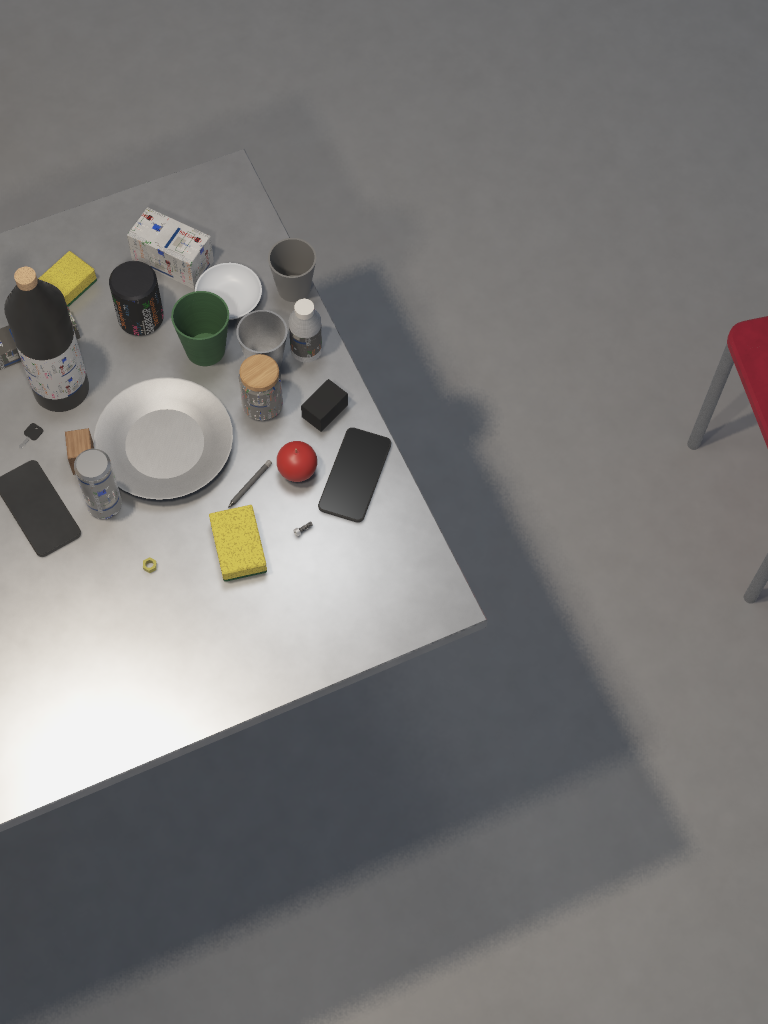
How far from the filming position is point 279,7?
4.11 metres

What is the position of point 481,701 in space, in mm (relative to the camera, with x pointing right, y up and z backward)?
(201, -391, -3306)

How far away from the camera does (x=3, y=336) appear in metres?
2.52

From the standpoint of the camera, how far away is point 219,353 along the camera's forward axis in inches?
99.48

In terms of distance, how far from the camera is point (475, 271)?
148.39 inches

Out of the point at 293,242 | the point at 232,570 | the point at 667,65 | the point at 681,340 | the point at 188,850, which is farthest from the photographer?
the point at 667,65

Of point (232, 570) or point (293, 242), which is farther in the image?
point (293, 242)

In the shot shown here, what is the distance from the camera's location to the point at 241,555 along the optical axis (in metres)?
2.37

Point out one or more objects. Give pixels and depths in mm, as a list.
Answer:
- can (136, 298): 2474 mm
- cup (292, 268): 2610 mm

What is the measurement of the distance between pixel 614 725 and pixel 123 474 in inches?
51.49

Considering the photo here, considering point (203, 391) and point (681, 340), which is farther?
point (681, 340)

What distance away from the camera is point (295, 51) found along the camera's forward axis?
13.286ft

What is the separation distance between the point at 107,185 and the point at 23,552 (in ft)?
5.54

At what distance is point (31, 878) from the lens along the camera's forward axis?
3.13 m

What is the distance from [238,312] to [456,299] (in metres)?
1.23

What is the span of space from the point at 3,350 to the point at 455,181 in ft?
5.47

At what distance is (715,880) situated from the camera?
124.15 inches

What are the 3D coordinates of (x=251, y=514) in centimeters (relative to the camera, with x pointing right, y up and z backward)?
(-19.8, -0.4, -240.2)
